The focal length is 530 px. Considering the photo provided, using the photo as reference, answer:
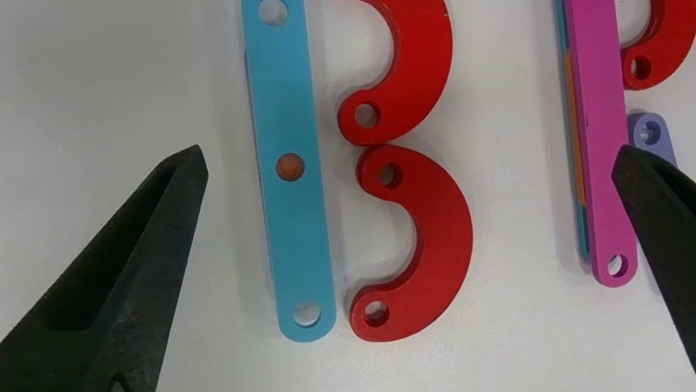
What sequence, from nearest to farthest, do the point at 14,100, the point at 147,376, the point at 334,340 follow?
1. the point at 147,376
2. the point at 14,100
3. the point at 334,340

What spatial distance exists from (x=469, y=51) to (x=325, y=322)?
11.3 cm

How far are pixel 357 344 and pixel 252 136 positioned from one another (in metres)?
0.09

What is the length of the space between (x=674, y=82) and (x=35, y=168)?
0.814 feet

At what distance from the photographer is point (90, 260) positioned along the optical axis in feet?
0.29

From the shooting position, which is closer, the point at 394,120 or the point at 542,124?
the point at 394,120

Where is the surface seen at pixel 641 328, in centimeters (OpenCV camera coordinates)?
(13.0, 5.8, 22.5)

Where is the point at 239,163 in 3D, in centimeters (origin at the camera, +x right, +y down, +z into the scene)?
(-3.7, -1.1, 18.2)

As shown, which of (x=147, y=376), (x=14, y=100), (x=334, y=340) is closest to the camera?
(x=147, y=376)

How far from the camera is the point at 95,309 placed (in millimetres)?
81

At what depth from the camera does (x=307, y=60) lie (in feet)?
0.57

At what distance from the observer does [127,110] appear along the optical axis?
0.17 metres

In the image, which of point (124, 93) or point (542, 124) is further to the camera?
point (542, 124)

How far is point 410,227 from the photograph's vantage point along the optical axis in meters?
0.20

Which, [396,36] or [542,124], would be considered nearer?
[396,36]

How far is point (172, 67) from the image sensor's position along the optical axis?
17.4cm

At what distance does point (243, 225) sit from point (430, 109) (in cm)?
7.8

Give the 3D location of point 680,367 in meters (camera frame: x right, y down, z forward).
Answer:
(0.152, 0.078, 0.232)

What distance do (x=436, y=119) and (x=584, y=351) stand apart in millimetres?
119

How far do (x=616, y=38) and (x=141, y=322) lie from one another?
19.3cm

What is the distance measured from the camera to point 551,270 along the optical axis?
0.21 metres

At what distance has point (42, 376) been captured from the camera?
6.9 cm

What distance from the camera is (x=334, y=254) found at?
193mm
